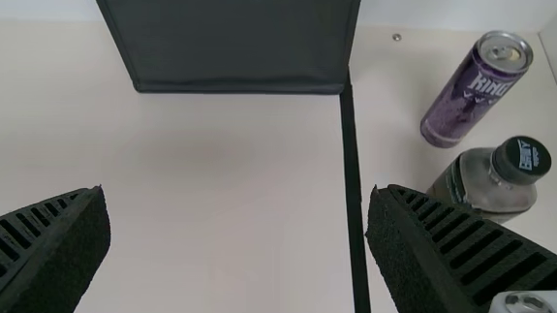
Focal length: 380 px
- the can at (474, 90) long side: 15.7 centimetres
